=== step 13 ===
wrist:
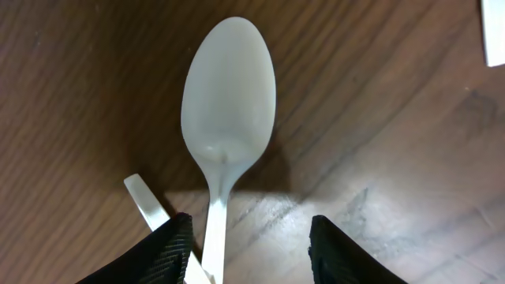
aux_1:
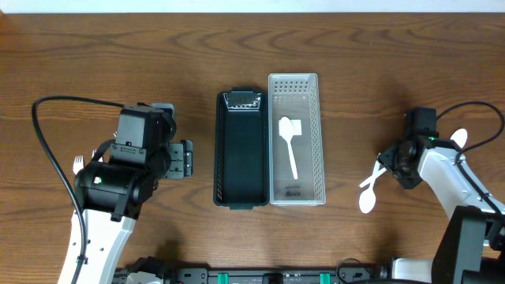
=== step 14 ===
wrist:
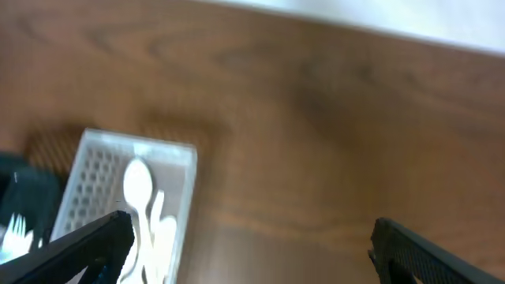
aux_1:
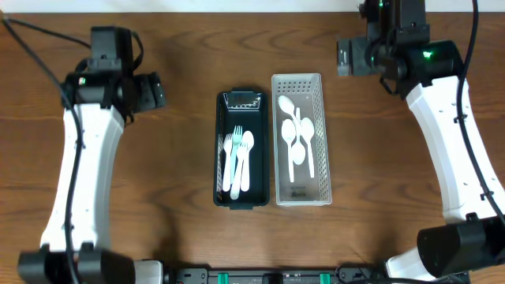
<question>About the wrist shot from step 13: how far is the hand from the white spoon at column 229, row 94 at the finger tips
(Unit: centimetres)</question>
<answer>6 centimetres</answer>
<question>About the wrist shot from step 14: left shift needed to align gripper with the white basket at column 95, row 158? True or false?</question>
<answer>true</answer>
